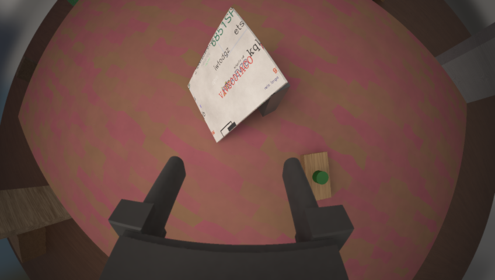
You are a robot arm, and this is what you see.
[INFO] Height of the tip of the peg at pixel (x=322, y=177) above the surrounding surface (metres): 0.023
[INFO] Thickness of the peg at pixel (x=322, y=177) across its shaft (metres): 0.024
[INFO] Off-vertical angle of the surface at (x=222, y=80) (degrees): 37
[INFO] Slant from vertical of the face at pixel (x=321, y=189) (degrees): 90
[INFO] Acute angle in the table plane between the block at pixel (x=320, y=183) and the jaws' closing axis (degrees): 83
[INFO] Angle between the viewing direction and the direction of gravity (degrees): 5
